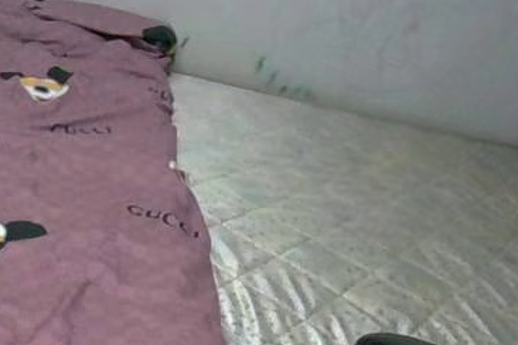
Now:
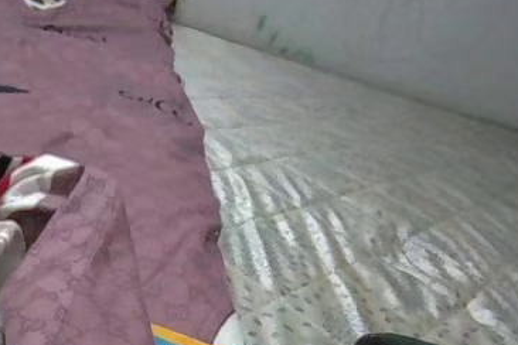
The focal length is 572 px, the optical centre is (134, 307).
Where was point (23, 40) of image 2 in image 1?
[33, 152]
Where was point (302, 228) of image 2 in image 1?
out of view
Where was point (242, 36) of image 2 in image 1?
[242, 77]
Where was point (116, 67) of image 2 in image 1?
[123, 171]
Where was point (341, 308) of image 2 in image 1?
out of view
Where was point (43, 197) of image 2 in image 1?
out of view
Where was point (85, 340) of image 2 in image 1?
out of view
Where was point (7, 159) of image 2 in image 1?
out of view
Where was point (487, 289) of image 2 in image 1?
out of view
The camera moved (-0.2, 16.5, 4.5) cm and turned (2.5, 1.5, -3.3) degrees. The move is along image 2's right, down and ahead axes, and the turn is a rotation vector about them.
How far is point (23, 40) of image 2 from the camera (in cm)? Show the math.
In image 1: (33, 152)
Lens distortion: small
Corrected for the turn = (33, 152) rotated by (-2.5, -1.5, 3.3) degrees = (27, 172)
Shift in y = 172 - 40 = 132 px
Pixels from centre = 172 - 307 = -135 px
Depth = (focal length * move down - pixels from centre * move ahead) / shift = (572 * 16.5 - (-135) * 4.5) / 132 = (9438 - (-607.5)) / 132 = 10045.5 / 132 = 76.1 cm
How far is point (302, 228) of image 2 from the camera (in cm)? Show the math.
In image 1: out of view, so can't triangulate
Estimated depth ~ 58.1 cm
